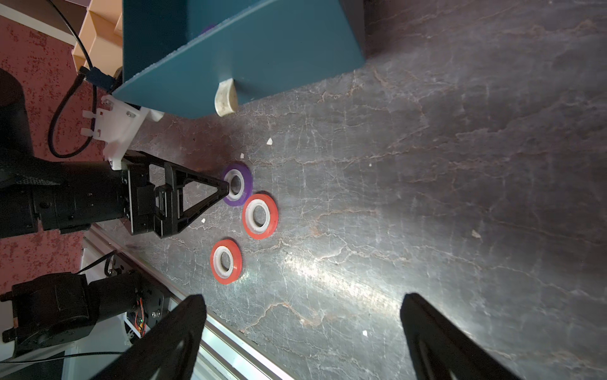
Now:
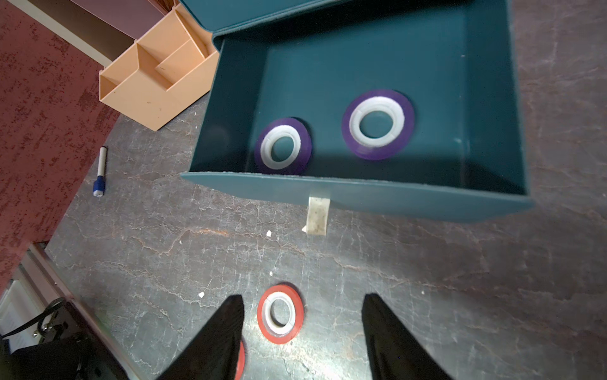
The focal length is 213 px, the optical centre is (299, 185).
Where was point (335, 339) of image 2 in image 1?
[304, 224]
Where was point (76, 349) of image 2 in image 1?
[131, 279]
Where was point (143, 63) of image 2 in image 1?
[100, 29]
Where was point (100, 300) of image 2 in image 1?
[139, 245]
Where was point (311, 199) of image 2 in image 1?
[220, 84]
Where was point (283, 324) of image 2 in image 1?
[262, 223]
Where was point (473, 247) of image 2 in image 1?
[414, 107]
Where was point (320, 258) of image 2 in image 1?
[284, 163]
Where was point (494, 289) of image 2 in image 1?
[433, 141]
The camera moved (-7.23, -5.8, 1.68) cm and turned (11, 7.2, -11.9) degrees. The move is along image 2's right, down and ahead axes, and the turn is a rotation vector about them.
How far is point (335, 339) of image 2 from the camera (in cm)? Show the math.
In image 1: (304, 224)
Lens distortion: small, but non-square pixels can throw off triangulation
Estimated depth ≈ 20.8 cm
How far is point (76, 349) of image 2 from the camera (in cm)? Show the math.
In image 1: (131, 279)
Lens distortion: small, but non-square pixels can throw off triangulation
Estimated depth ≈ 29.4 cm
